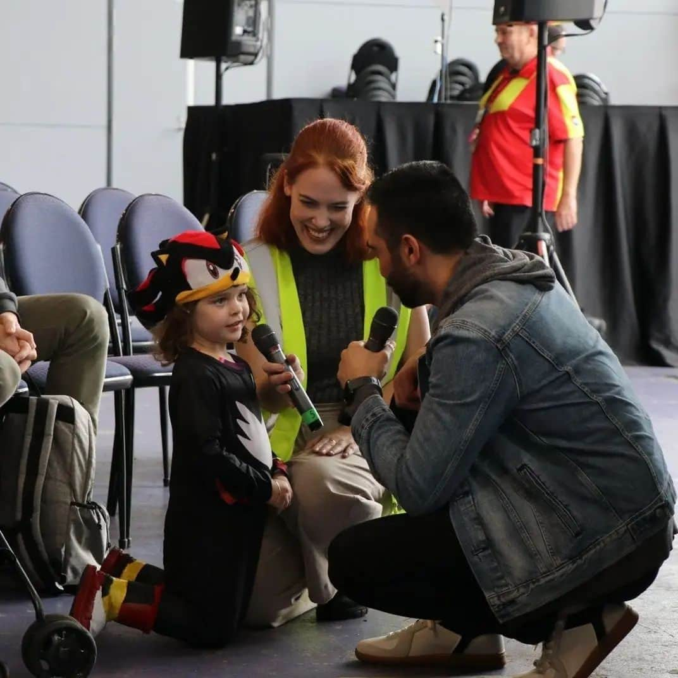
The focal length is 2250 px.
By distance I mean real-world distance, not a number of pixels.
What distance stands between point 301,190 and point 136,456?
2887mm

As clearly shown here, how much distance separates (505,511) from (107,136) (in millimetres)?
11731

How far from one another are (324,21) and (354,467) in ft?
36.6

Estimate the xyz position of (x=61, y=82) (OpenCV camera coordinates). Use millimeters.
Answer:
(-1820, -1680, 14722)

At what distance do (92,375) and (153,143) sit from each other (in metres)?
10.1

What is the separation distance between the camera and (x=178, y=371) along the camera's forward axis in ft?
13.8

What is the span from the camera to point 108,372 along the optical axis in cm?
543

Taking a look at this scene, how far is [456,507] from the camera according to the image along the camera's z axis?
349 cm

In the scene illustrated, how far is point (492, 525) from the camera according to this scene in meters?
3.45

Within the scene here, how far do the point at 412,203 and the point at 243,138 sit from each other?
26.6ft

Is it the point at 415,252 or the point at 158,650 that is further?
the point at 158,650

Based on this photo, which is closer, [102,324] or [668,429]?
[102,324]

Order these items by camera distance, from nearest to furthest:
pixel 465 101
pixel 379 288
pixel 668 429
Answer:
pixel 379 288
pixel 668 429
pixel 465 101

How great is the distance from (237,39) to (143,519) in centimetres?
709

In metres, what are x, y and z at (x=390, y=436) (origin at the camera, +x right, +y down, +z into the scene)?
(0.08, 0.15, 3.49)

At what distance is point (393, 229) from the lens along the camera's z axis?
11.5 feet

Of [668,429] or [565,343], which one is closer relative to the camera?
[565,343]

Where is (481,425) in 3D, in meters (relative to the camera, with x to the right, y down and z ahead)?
(0.21, 0.13, 3.31)

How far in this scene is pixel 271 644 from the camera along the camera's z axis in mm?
4282

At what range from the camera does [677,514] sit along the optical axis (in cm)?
598

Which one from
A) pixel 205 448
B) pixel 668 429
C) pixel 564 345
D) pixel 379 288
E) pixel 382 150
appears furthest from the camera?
pixel 382 150

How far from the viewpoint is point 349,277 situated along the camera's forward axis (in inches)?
190

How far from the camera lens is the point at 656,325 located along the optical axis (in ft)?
37.0
